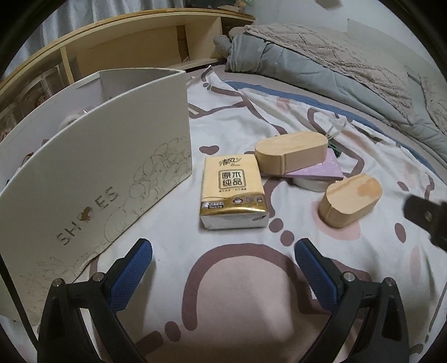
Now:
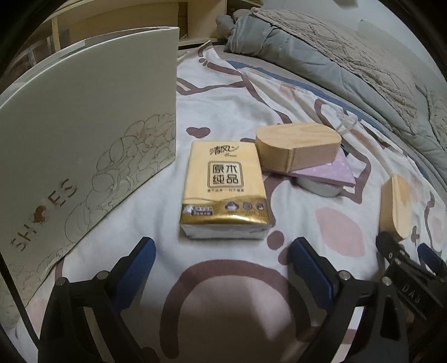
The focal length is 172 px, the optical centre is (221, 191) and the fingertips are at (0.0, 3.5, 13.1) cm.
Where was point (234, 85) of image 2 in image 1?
[236, 105]
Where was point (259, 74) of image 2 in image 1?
[257, 92]
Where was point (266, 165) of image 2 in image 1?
[265, 170]
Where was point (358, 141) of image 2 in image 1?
[349, 140]
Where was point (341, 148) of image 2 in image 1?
[331, 149]
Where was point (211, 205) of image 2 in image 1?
[222, 200]
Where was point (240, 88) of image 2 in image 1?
[242, 107]
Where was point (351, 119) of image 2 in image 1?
[342, 121]
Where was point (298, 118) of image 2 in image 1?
[293, 128]
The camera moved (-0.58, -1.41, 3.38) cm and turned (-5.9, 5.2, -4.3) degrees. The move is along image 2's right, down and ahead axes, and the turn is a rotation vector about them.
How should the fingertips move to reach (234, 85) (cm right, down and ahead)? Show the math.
Same point in image 1: (236, 105)
Lens distortion: too large to triangulate
Estimated depth ≈ 23.1 cm
Right of the camera ≈ 2.0 cm
Down from the camera ≈ -16.6 cm
Offset = (right, down, depth) - fingertips = (2.0, -16.6, 23.1) - (0.0, 3.5, 13.1) = (2.0, -20.1, 10.0) cm
If I closed now, would that point be between the fingertips? no
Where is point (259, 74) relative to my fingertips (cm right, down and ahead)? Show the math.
Same point in image 1: (257, 92)
Lens distortion: too large to triangulate
Estimated depth ≈ 23.3 cm
Right of the camera ≈ 6.3 cm
Down from the camera ≈ -19.6 cm
Offset = (right, down, depth) - fingertips = (6.3, -19.6, 23.3) - (0.0, 3.5, 13.1) = (6.3, -23.1, 10.2) cm
If I closed now, would that point be between the fingertips? no
